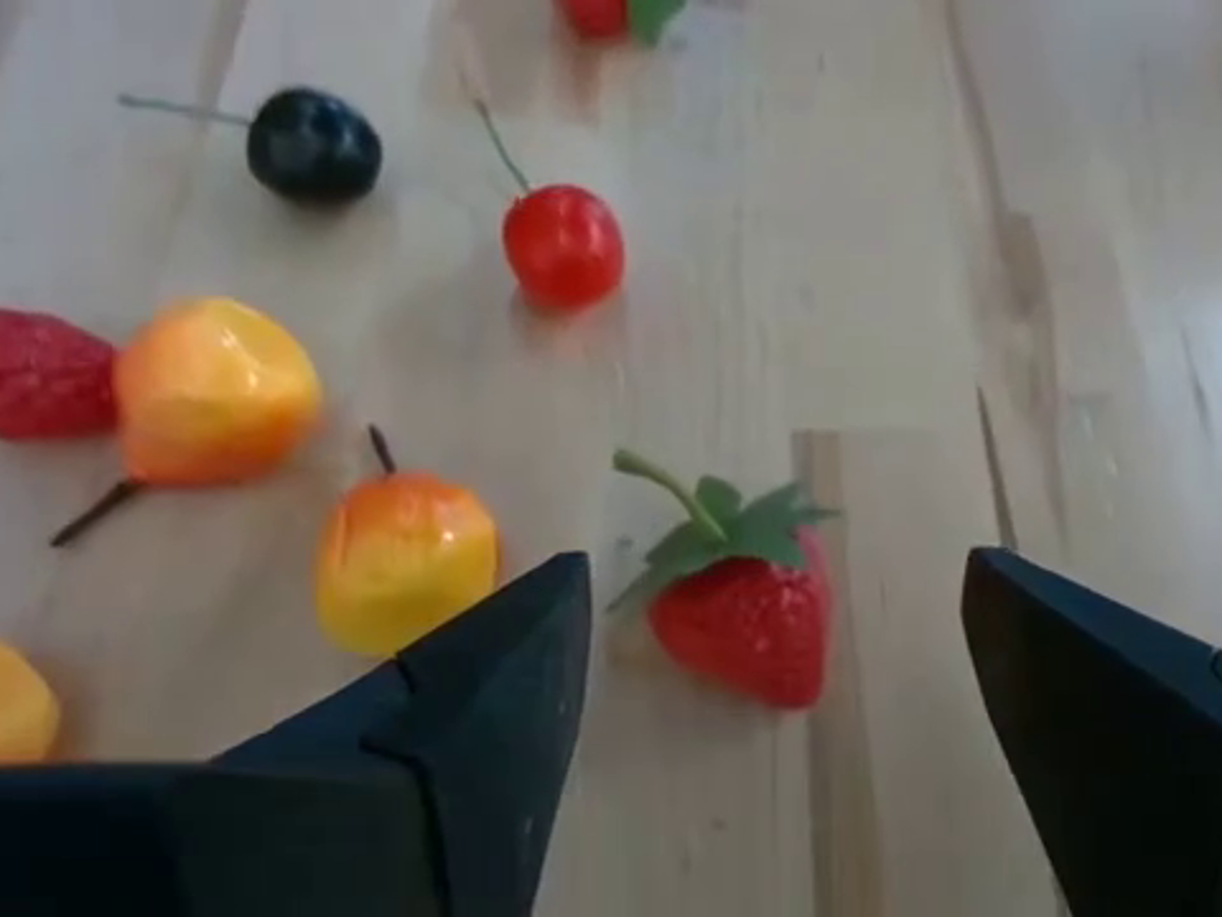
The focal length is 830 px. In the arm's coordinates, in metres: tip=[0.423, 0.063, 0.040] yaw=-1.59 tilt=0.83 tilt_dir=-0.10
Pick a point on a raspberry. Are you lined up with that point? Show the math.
Raspberry: pixel (24, 373)
Going straight down, the gripper lands at: (772, 640)
Error right in the picture: about -0.127 m
Error up in the picture: about 0.041 m
Picture right, in the arm's axes = (cos(yaw), sin(yaw)) = (cos(-1.59), sin(-1.59)) = (-0.019, -1.000)
Picture up, in the arm's axes = (-sin(yaw), cos(yaw)) = (1.000, -0.019)
Move = error right * picture right + error up * picture up = -0.127 * (-0.019, -1.000) + 0.041 * (1.000, -0.019) = (0.043, 0.126) m
New position = tip + move = (0.423, 0.063) + (0.043, 0.126) = (0.466, 0.189) m
Distance to move = sqrt(0.043^2 + 0.126^2) = 0.133 m
Lined up (within 0.02 m)? 0.133 >= 0.02, so no
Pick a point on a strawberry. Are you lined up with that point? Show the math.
Strawberry: pixel (747, 612)
Going straight down, the gripper lands at: (772, 640)
Error right in the picture: about -0.004 m
Error up in the picture: about 0.004 m
Picture right, in the arm's axes = (cos(yaw), sin(yaw)) = (cos(-1.59), sin(-1.59)) = (-0.019, -1.000)
Picture up, in the arm's axes = (-sin(yaw), cos(yaw)) = (1.000, -0.019)
Move = error right * picture right + error up * picture up = -0.004 * (-0.019, -1.000) + 0.004 * (1.000, -0.019) = (0.004, 0.004) m
New position = tip + move = (0.423, 0.063) + (0.004, 0.004) = (0.427, 0.067) m
Distance to move = sqrt(0.004^2 + 0.004^2) = 0.006 m
Lined up (within 0.02 m)? 0.006 < 0.02, so yes
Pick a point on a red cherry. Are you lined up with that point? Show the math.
Red cherry: pixel (563, 245)
Going straight down, the gripper lands at: (772, 640)
Error right in the picture: about -0.039 m
Error up in the picture: about 0.077 m
Picture right, in the arm's axes = (cos(yaw), sin(yaw)) = (cos(-1.59), sin(-1.59)) = (-0.019, -1.000)
Picture up, in the arm's axes = (-sin(yaw), cos(yaw)) = (1.000, -0.019)
Move = error right * picture right + error up * picture up = -0.039 * (-0.019, -1.000) + 0.077 * (1.000, -0.019) = (0.078, 0.038) m
New position = tip + move = (0.423, 0.063) + (0.078, 0.038) = (0.501, 0.101) m
Distance to move = sqrt(0.078^2 + 0.038^2) = 0.087 m
Lined up (within 0.02 m)? 0.087 >= 0.02, so no
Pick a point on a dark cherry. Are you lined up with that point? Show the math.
Dark cherry: pixel (311, 143)
Going straight down, the gripper lands at: (772, 640)
Error right in the picture: about -0.091 m
Error up in the picture: about 0.096 m
Picture right, in the arm's axes = (cos(yaw), sin(yaw)) = (cos(-1.59), sin(-1.59)) = (-0.019, -1.000)
Picture up, in the arm's axes = (-sin(yaw), cos(yaw)) = (1.000, -0.019)
Move = error right * picture right + error up * picture up = -0.091 * (-0.019, -1.000) + 0.096 * (1.000, -0.019) = (0.098, 0.089) m
New position = tip + move = (0.423, 0.063) + (0.098, 0.089) = (0.521, 0.152) m
Distance to move = sqrt(0.098^2 + 0.089^2) = 0.132 m
Lined up (within 0.02 m)? 0.132 >= 0.02, so no
